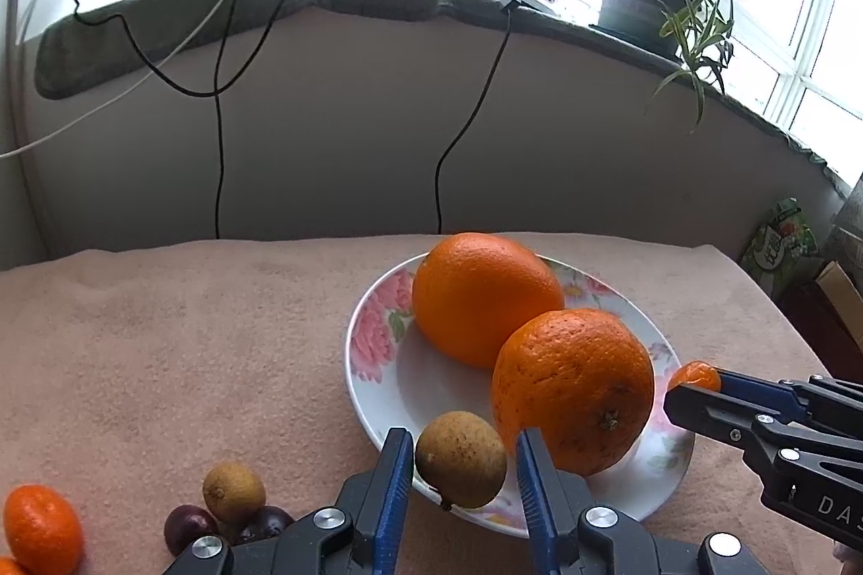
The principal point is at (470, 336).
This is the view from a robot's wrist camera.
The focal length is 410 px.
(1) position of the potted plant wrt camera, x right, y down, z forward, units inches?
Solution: (9.3, -16.8, 14.3)
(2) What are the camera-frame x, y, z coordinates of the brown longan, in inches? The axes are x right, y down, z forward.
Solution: (0.0, 1.4, 4.3)
